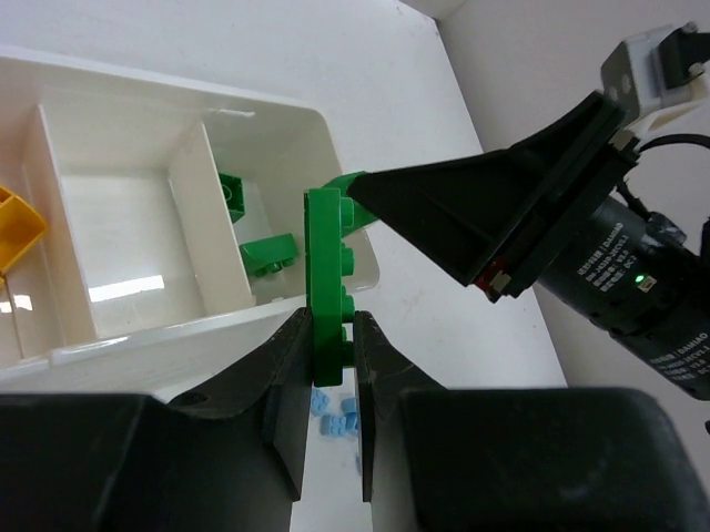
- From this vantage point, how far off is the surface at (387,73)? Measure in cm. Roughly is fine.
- 59 cm or so.
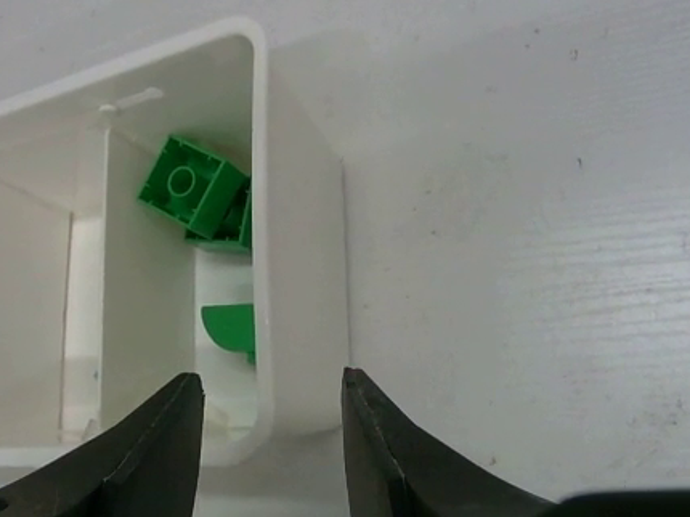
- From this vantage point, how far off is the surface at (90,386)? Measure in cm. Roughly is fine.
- 31 cm or so.
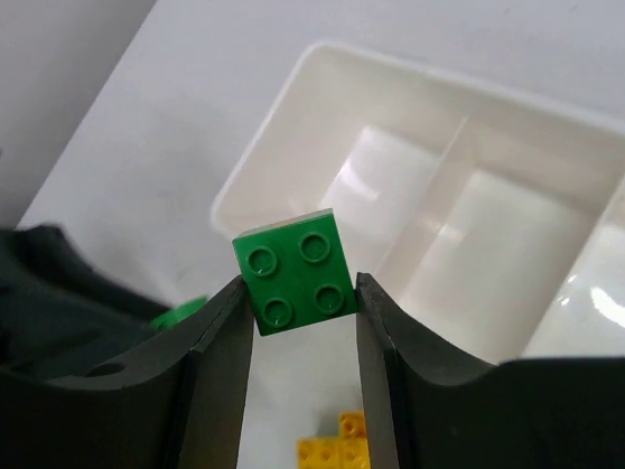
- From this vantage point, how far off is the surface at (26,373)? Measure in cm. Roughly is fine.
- 22 cm or so.
